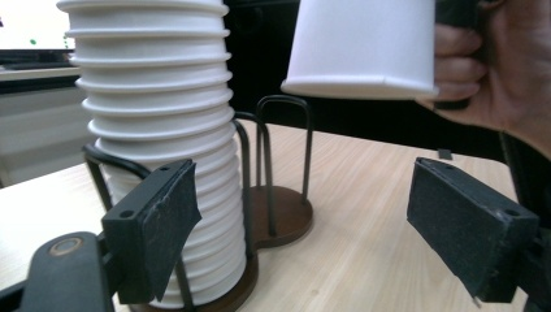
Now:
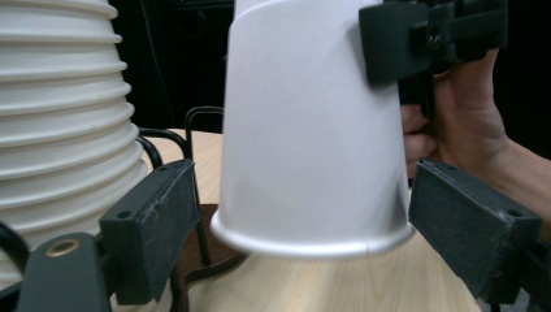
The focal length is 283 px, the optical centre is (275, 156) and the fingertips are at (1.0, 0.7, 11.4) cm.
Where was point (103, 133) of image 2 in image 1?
[215, 109]
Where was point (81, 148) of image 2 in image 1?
[200, 120]
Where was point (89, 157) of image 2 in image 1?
[205, 128]
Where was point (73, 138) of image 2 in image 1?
[197, 112]
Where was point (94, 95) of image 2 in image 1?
[212, 78]
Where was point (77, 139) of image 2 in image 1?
[199, 113]
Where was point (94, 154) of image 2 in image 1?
[208, 126]
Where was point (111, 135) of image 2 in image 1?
[219, 112]
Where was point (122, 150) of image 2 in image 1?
[225, 125]
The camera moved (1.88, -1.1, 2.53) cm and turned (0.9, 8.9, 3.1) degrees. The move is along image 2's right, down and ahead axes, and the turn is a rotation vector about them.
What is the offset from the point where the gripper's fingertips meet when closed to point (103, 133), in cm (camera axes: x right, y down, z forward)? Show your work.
Same point in image 1: (215, 109)
Lens distortion: small
Without the rotation = (215, 109) rotated by (-0.9, -8.9, -3.1) degrees = (165, 116)
Disparity in x = 165 − 103 = 62 px
Pixels from centre = 165 − 275 = -110 px
Depth = (focal length × move right − pixels from centre × move ahead) / disparity = (283 × 1.88 − (-110) × 2.53) / 62 = (532.04 − (-278.3)) / 62 = 810.34 / 62 = 13.1 cm
Right of the camera = (x − centre x) × depth / focal length = (103 − 275) × 13.1 / 283 = -8.0 cm
Down from the camera = (y − centre y) × depth / focal length = (133 − 156) × 13.1 / 283 = -1.1 cm
From the fingertips = (right, down, depth) − fingertips = (-8.0, -1.1, 13.1) − (1.0, 0.7, 11.4) = (-9.0, -1.8, 1.7) cm
Would closing now pinch that exact spot? no
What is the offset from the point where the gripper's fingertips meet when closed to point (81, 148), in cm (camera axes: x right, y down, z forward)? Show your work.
Same point in image 1: (200, 120)
Lens distortion: small
Without the rotation = (200, 120) rotated by (-0.9, -8.9, -3.1) degrees = (149, 128)
Disparity in x = 149 − 81 = 68 px
Pixels from centre = 149 − 275 = -126 px
Depth = (focal length × move right − pixels from centre × move ahead) / disparity = (283 × 1.88 − (-126) × 2.53) / 68 = (532.04 − (-318.78)) / 68 = 850.82 / 68 = 12.5 cm
Right of the camera = (x − centre x) × depth / focal length = (81 − 275) × 12.5 / 283 = -8.6 cm
Down from the camera = (y − centre y) × depth / focal length = (148 − 156) × 12.5 / 283 = -0.4 cm
From the fingertips = (right, down, depth) − fingertips = (-8.6, -0.4, 12.5) − (1.0, 0.7, 11.4) = (-9.6, -1.1, 1.1) cm
Would closing now pinch that exact spot? no
